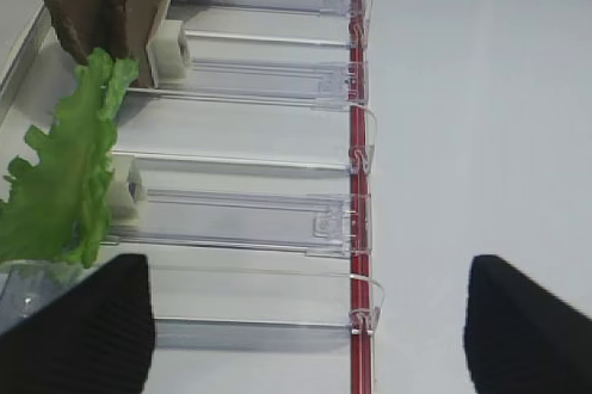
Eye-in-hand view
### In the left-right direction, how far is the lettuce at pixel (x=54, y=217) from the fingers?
4.2 in to the left, approximately.

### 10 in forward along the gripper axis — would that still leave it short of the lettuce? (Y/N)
N

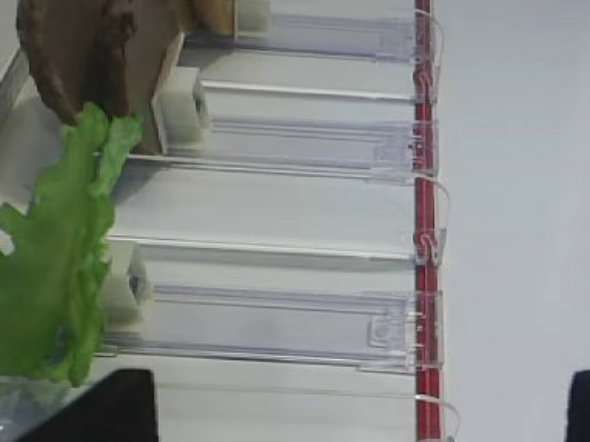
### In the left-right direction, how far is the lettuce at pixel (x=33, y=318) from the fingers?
4.2 in to the left, approximately.

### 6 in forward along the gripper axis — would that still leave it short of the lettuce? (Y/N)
N

